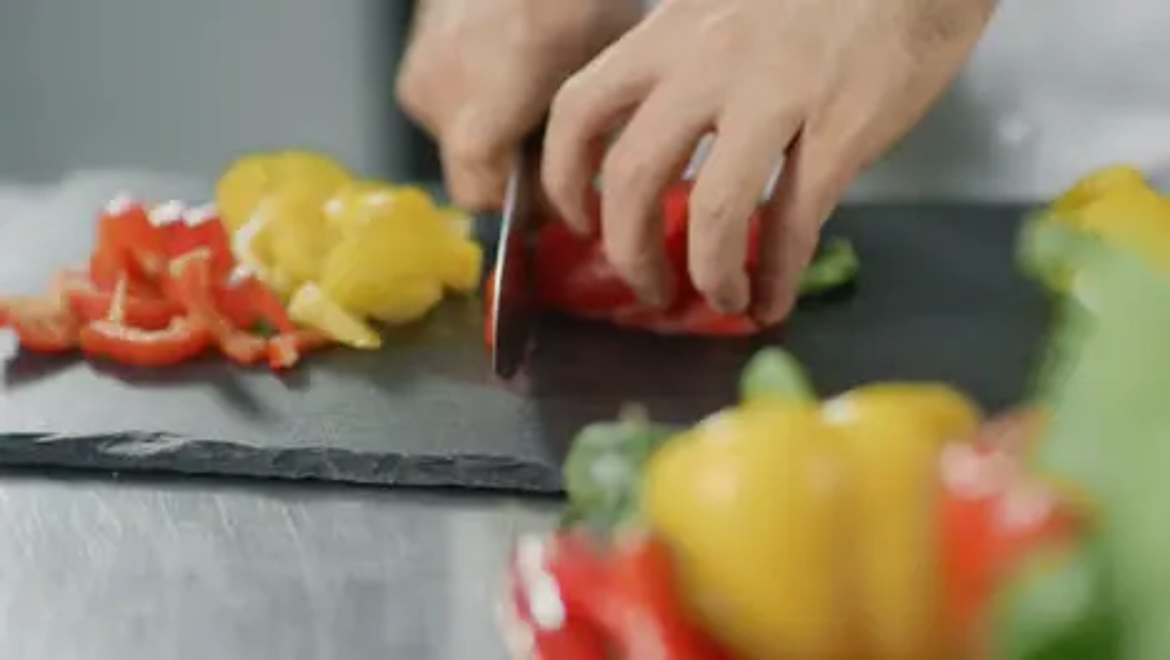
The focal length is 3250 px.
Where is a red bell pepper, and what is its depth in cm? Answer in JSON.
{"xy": [611, 293], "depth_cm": 135.8}
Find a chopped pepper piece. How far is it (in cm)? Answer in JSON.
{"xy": [146, 343], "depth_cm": 131.3}
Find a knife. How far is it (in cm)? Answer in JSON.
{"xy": [513, 261], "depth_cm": 132.7}
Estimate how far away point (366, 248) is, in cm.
134.3
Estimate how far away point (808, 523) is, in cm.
89.6
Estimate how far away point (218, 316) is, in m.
1.329
